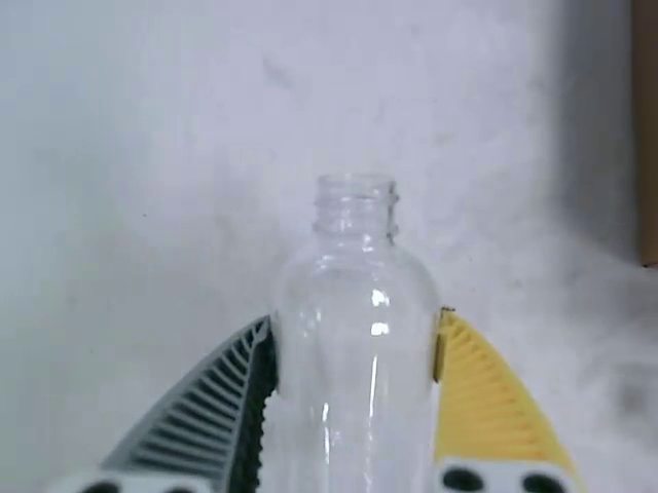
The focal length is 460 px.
From the look of it, point (629,106) is 0.210 metres from the camera.
Depth-wise, of point (143,463) and point (48,156), the nearer is point (143,463).
Checking point (140,459) against point (458,280), the farther from the camera turns out to be point (458,280).
